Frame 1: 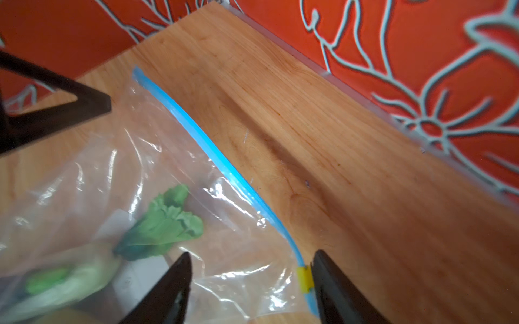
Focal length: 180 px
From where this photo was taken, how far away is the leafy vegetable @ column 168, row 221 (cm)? It's 19.7 cm away.
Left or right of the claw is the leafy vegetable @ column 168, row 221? Left, that's it.
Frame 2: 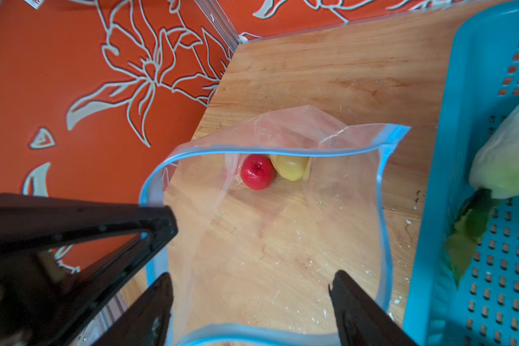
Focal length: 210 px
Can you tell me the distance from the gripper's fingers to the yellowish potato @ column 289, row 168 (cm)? Something like 24.3 cm.
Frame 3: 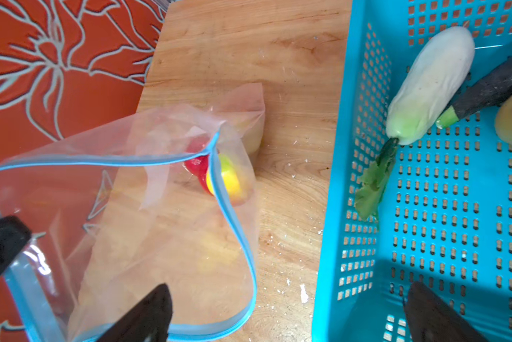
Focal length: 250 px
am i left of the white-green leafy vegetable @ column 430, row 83 yes
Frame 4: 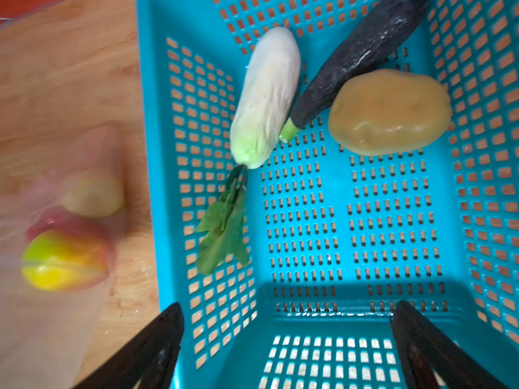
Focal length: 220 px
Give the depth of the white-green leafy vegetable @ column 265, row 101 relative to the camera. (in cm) Around 20.3 cm.
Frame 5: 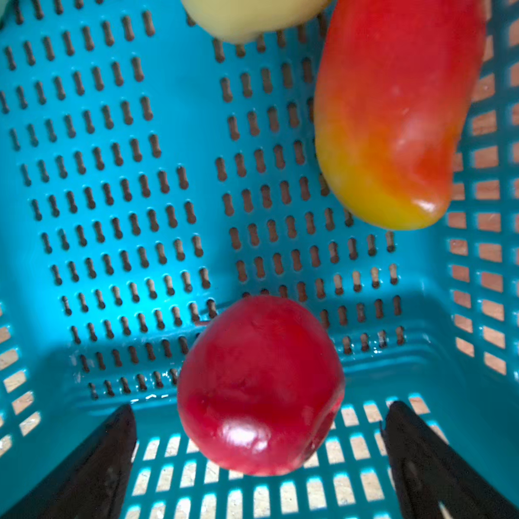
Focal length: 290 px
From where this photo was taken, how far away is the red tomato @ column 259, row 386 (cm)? Depth: 9.0 cm.
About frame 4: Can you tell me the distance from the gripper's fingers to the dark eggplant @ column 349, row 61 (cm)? The gap is 19.6 cm.
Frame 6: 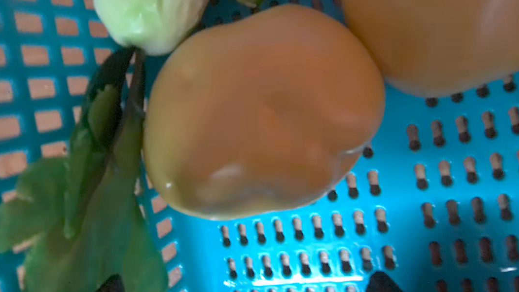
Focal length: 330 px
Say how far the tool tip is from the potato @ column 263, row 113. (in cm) The fingertips are 4.8 cm from the potato @ column 263, row 113.
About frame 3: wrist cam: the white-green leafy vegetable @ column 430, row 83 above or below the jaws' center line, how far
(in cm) 3.5 cm up relative to the gripper axis.
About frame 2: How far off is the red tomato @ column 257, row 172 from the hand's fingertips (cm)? About 26.2 cm straight-line.
